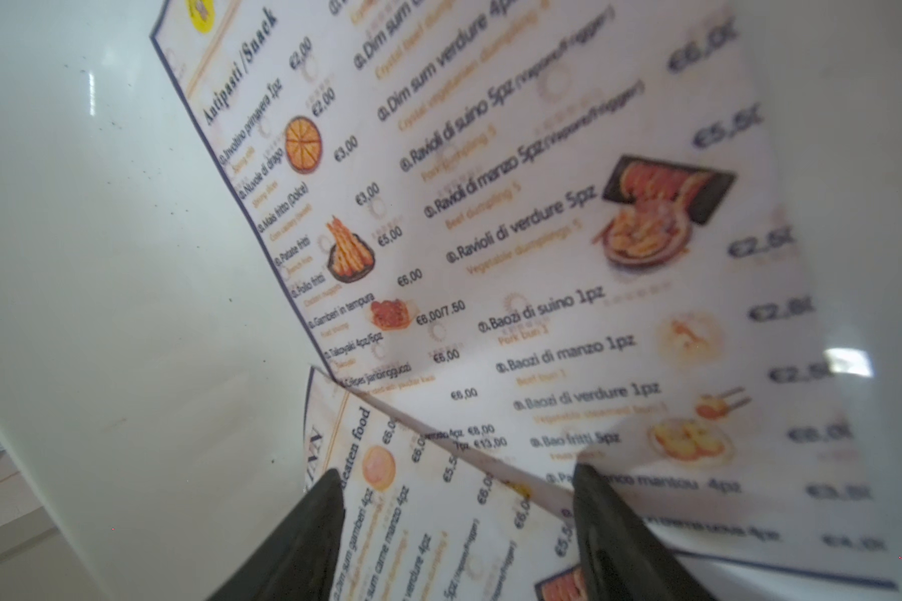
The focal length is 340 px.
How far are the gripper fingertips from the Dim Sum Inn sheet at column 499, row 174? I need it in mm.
Around 79 millimetres, I'd say.

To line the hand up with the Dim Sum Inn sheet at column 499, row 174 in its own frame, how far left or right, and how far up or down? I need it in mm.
The gripper should go 8 millimetres to the right and 77 millimetres up.

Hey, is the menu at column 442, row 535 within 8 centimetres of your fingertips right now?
Yes.

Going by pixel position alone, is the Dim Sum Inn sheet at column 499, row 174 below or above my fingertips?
In the picture, the Dim Sum Inn sheet at column 499, row 174 is above the fingertips.

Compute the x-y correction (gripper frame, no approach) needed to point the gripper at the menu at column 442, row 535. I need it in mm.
To center the menu at column 442, row 535 on the tool axis, the gripper moves 7 millimetres to the left and 35 millimetres down.

